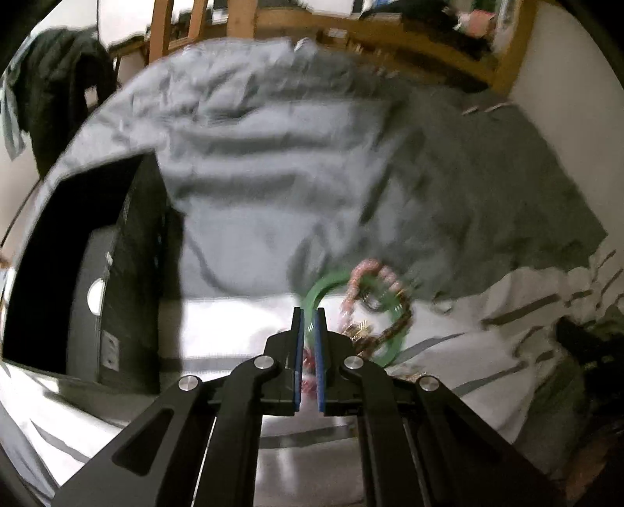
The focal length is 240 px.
What depth does the camera see the spot at pixel <234, 267> at in millimeters?
Answer: 166
please estimate depth for the spot at pixel <282, 113>
Answer in millimeters.
Answer: 245
Range to the spot at pixel <283, 275> in millimeters?
Answer: 163
Next: the spot at pixel <463, 351> or the spot at pixel <509, 278>, which is closer to the camera?
Answer: spot at pixel <463, 351>
Checking: how far is the spot at pixel <434, 307> from my camera right now in millimeters?
Answer: 174
